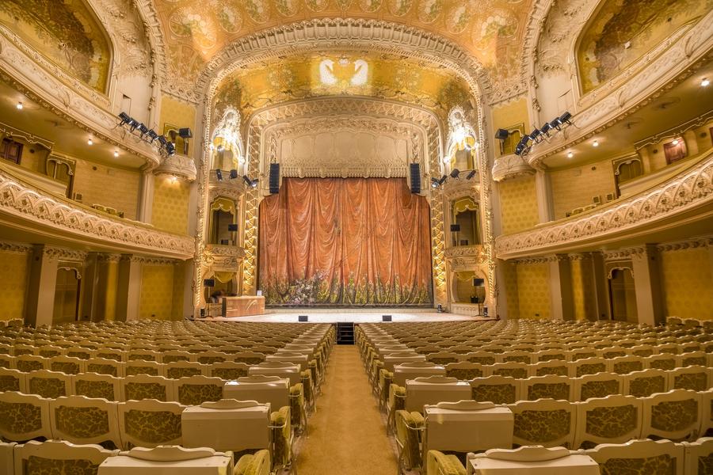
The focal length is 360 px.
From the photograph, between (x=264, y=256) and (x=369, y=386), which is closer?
(x=369, y=386)

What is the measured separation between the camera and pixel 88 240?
10000 mm

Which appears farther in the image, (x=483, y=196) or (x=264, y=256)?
(x=264, y=256)

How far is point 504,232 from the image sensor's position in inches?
585

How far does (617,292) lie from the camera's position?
40.7ft

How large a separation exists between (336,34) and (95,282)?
1350cm

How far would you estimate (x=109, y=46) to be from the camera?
12906 millimetres

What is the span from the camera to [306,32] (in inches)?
604

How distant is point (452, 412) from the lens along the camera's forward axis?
7.03 feet

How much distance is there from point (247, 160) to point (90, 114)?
861cm

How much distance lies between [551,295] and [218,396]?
44.3 feet

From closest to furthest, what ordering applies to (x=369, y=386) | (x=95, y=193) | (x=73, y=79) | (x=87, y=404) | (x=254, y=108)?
(x=87, y=404) < (x=369, y=386) < (x=73, y=79) < (x=95, y=193) < (x=254, y=108)

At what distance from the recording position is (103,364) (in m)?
3.98

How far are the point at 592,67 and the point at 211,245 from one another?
16.5 metres

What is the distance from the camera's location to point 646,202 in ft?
25.8

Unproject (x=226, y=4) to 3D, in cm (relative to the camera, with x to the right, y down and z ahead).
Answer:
(-507, -913, 1409)

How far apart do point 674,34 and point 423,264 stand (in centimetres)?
1408

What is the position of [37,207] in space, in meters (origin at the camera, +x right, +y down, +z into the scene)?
(-6.86, -0.64, 7.75)

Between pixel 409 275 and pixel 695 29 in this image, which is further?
pixel 409 275

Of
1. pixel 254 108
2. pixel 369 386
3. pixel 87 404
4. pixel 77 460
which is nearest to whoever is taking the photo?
pixel 77 460

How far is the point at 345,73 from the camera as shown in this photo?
18.1 meters

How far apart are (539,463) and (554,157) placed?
550 inches

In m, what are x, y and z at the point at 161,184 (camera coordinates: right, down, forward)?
(-7.90, -2.16, 14.57)
